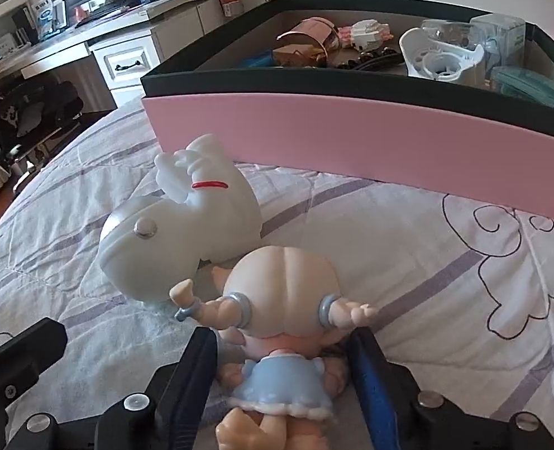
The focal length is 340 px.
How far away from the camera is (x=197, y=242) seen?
123 mm

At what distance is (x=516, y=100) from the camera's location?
0.372ft

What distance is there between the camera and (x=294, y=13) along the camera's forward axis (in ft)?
1.066

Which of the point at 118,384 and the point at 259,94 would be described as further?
the point at 259,94

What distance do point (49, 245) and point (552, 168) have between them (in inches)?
10.74

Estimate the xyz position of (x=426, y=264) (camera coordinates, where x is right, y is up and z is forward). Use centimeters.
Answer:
(6.2, -1.6, 13.3)

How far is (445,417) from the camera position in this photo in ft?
0.211

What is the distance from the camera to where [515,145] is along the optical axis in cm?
12.5

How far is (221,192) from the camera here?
0.129 meters

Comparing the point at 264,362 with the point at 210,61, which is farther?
the point at 210,61

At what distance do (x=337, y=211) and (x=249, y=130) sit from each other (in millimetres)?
66

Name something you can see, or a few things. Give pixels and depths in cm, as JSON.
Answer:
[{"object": "small doll", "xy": [280, 359], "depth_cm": 9.5}, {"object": "pink box", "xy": [387, 137], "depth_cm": 15.3}, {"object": "bed", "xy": [537, 370], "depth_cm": 9.1}]

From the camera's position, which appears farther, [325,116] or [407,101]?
[325,116]

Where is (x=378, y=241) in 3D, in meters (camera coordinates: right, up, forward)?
(0.044, -0.007, 0.145)

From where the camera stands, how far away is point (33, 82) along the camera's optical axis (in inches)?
52.29

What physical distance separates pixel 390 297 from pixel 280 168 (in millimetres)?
98

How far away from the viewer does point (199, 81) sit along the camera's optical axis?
6.76 inches

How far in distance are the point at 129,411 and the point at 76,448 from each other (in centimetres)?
1.7
